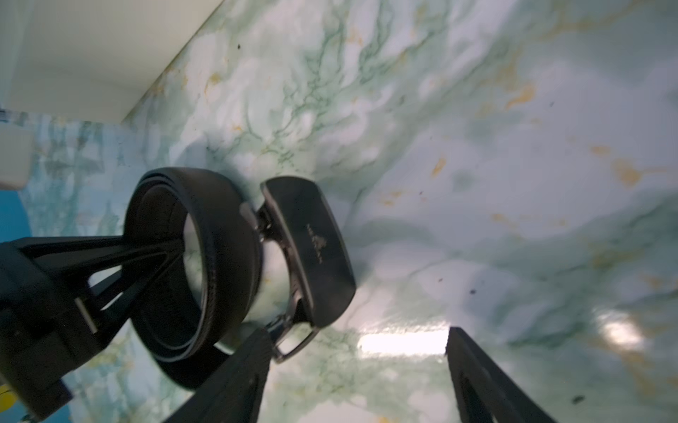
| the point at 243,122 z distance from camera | 164 mm |
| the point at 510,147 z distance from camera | 96 mm |
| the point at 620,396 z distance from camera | 86 mm |
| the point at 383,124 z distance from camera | 119 mm |
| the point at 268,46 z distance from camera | 149 mm |
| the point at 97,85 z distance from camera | 193 mm |
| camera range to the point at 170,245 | 201 mm |
